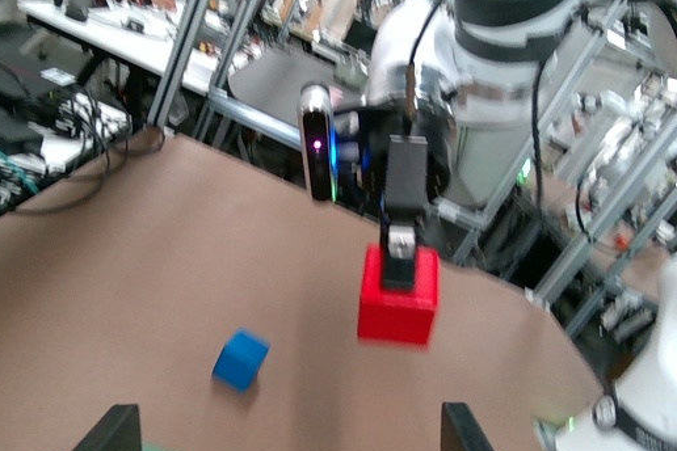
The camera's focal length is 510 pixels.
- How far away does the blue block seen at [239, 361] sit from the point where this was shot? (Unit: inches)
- 25.1 in
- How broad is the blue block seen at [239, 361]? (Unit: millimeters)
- 50 mm
